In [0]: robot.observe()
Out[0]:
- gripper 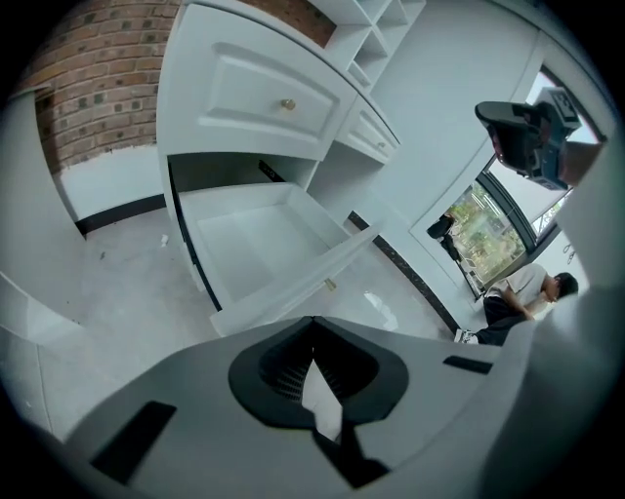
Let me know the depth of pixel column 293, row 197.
17.7 inches from the camera.
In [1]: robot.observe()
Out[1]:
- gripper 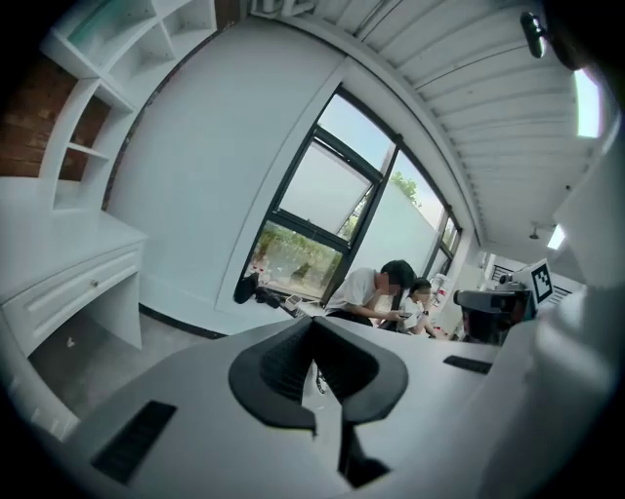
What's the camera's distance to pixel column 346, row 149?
Roughly 48.1 inches.
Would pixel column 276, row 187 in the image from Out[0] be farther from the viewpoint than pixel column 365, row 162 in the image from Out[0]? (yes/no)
No.
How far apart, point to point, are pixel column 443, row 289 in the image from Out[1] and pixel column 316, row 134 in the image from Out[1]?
It comes to 95.4 inches.
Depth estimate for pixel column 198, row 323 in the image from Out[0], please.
Depth: 17.2 inches.
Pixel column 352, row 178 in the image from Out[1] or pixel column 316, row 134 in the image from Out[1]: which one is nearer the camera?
Pixel column 316, row 134 in the image from Out[1] is closer.
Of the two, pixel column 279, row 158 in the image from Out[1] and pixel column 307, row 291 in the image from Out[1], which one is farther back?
Looks like pixel column 307, row 291 in the image from Out[1].
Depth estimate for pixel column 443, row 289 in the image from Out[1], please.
Maybe 63.4 inches.
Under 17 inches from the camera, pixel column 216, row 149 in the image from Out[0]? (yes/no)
Yes.
